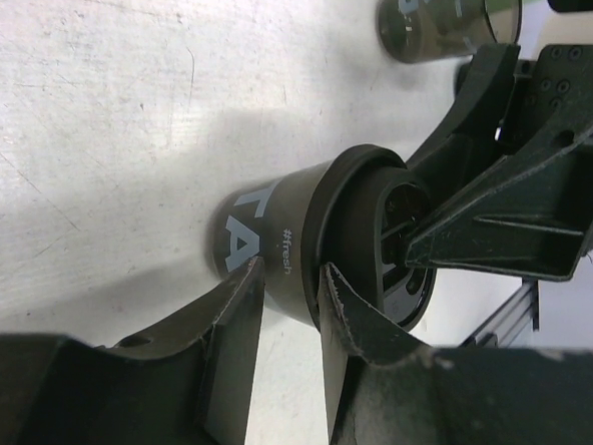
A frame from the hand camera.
Prompt: Looking at this photo, what's the depth of pixel [407, 317]?
Response: 17.9 cm

Prompt: How far is it from pixel [439, 170] over to pixel [407, 317]?
Response: 8.0 cm

Prompt: Give me the range from the camera to pixel [315, 236].
Response: 14.5 cm

Prompt: What's the range from the camera to pixel [439, 170]?
Response: 20.6 cm

Prompt: I'd like to know which is nearer the camera: pixel [295, 19] or pixel [509, 236].
Response: Pixel [509, 236]

Prompt: Depth reading at pixel [40, 40]?
Response: 16.3 cm

Prompt: Estimate how far from the lens pixel [384, 260] is.
Response: 16.4 cm

